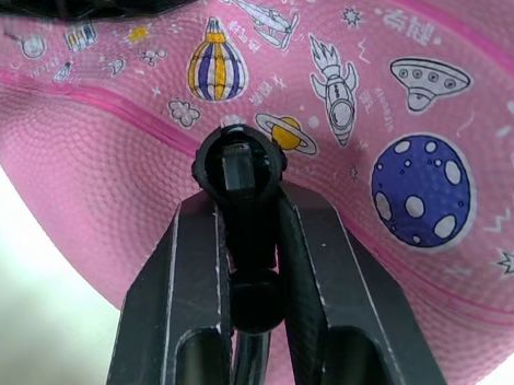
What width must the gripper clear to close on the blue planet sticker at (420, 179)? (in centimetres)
Approximately 2.2 centimeters.

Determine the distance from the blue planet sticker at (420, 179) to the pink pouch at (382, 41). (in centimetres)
Just about 3.1 centimeters.

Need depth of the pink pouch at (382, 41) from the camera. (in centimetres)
That's 9.1 centimeters.

